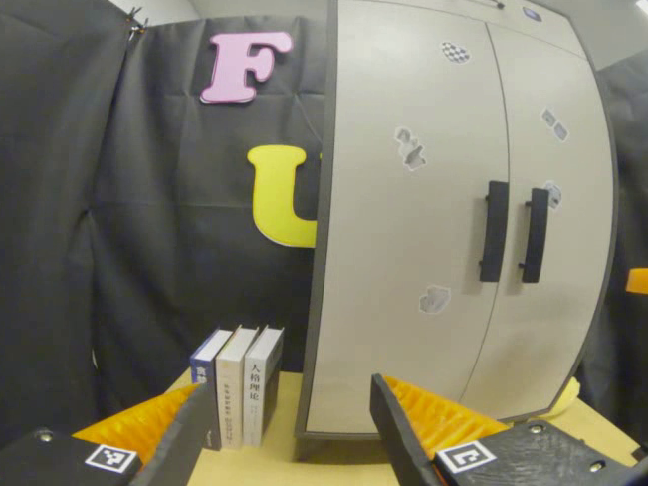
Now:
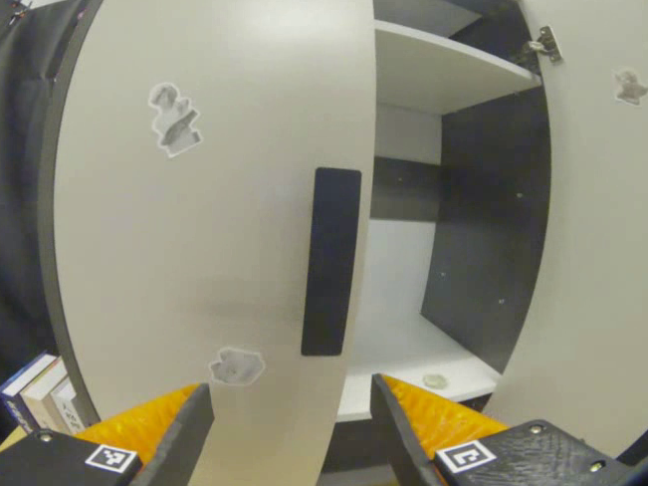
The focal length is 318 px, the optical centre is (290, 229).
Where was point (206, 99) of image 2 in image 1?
[425, 137]
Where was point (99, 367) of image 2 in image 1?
[342, 307]
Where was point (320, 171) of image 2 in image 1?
[491, 183]
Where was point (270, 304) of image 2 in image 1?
[459, 256]
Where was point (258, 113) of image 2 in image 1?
[453, 149]
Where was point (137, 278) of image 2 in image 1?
[388, 240]
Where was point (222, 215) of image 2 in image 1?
[438, 204]
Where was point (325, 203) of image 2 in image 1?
[494, 198]
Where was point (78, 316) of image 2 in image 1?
[338, 268]
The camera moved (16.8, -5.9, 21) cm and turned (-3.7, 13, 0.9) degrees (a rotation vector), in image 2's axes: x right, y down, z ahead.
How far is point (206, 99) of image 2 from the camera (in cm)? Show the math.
Match in image 1: (425, 137)
Lens distortion: too large to triangulate
Depth ~ 23.5 cm
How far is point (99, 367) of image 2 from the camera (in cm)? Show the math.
Match in image 1: (342, 307)
Lens distortion: too large to triangulate
Depth ~ 25.2 cm
